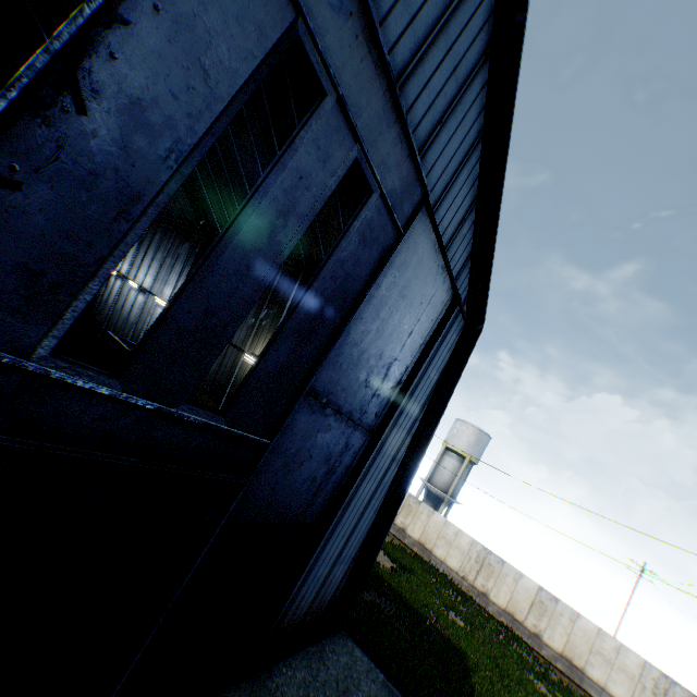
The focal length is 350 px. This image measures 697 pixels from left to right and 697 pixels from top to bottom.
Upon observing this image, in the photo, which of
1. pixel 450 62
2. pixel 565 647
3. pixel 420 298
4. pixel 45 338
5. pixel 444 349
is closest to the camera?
pixel 45 338

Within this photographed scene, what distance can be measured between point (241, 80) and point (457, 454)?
37.8m

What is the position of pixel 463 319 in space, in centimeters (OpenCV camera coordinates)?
(359, -90, 1089)

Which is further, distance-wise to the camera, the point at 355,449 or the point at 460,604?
the point at 460,604

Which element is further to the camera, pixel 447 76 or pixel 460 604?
pixel 460 604

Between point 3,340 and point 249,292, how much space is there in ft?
7.73

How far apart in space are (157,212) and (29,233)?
100 centimetres

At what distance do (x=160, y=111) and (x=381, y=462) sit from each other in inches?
364

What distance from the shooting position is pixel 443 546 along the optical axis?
2827cm

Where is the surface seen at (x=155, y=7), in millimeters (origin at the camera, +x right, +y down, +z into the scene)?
(-1582, -2794, 2852)

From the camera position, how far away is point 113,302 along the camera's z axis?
2680cm

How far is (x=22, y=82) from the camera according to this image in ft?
7.97

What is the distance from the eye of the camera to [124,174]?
310cm

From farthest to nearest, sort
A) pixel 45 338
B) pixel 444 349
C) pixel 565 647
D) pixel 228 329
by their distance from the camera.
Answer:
1. pixel 565 647
2. pixel 444 349
3. pixel 228 329
4. pixel 45 338

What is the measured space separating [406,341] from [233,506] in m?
5.16

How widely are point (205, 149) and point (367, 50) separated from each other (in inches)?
107

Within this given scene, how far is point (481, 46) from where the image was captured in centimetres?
660

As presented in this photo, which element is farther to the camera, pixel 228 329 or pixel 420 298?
pixel 420 298

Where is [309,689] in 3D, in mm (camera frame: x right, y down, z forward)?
(-950, 8389, 8562)

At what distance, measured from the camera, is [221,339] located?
4434mm

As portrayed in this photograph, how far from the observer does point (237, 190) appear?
653 inches

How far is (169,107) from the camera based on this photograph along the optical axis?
3164 millimetres

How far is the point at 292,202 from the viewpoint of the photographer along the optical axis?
450 centimetres
